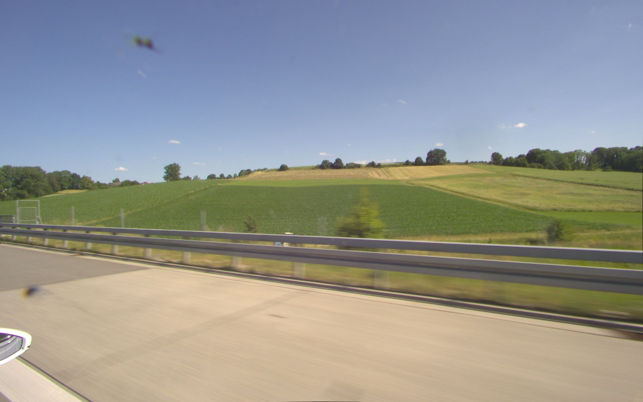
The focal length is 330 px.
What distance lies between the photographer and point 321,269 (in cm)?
832

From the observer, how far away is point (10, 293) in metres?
6.09

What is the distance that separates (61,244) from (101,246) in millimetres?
2908

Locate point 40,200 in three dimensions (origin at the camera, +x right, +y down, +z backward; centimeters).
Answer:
(-1806, -41, -2112)

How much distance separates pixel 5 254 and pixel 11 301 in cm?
836

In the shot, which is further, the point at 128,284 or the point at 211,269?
the point at 211,269

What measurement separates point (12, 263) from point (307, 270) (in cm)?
882

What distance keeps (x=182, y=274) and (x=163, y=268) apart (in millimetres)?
1185

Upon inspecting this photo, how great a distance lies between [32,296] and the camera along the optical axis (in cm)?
586

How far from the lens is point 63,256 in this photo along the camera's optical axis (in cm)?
1118

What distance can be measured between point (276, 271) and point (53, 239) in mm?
14685

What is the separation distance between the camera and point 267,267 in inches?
333

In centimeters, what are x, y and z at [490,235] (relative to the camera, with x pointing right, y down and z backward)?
(3328, 538, -6504)

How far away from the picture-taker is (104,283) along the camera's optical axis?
6928 millimetres

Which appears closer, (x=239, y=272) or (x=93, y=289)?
(x=93, y=289)

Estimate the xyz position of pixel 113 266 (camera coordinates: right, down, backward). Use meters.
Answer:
(-5.70, 1.56, -8.99)

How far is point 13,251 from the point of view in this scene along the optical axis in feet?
40.9

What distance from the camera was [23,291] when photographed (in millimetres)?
6281

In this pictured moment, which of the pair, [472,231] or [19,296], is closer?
[19,296]

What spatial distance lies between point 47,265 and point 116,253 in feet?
7.88

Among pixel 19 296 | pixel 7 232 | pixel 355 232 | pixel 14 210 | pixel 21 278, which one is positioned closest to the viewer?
pixel 19 296

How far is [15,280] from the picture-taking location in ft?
23.3

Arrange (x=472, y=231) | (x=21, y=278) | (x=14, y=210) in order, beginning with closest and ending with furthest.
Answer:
(x=21, y=278), (x=14, y=210), (x=472, y=231)
